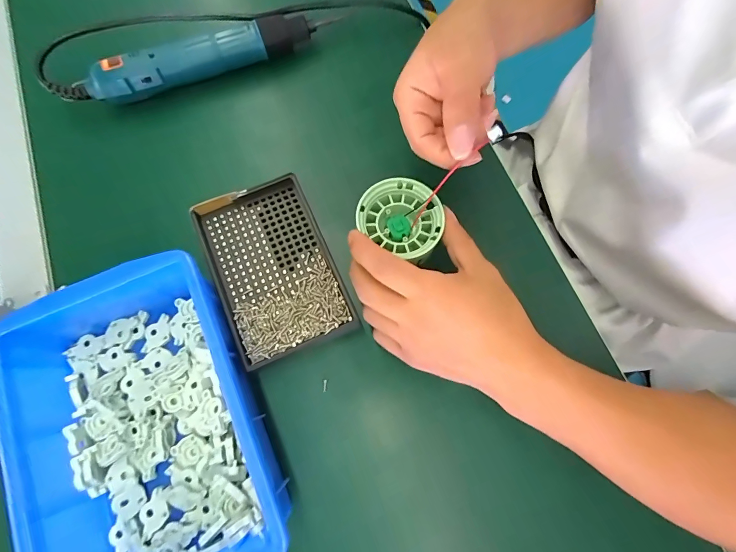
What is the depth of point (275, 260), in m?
0.28
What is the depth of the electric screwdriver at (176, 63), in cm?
33.7
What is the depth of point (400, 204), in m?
0.26
